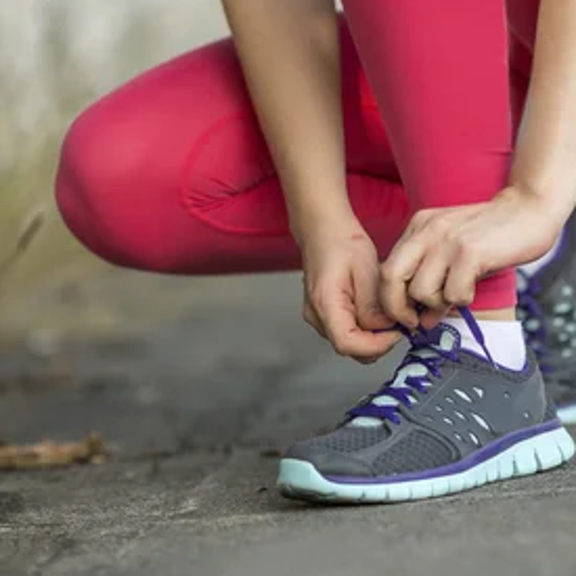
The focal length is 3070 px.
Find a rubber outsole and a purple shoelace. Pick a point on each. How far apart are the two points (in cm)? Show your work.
Rubber outsole: pixel (428, 486), depth ≈ 240.2 cm
Purple shoelace: pixel (417, 380), depth ≈ 245.8 cm
Offset in the image plane ≈ 8.2 cm
Depth offset = 245.8 - 240.2 = 5.6 cm
Total distance = √(offset in the image plane² + depth offset²) = √(8.2² + 5.6²) = 9.9 cm
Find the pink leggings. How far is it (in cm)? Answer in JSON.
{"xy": [434, 28], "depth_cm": 247.5}
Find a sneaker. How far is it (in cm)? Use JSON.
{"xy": [432, 430], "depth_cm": 242.6}
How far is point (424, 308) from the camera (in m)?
2.434
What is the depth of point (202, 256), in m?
2.869
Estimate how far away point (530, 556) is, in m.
2.132
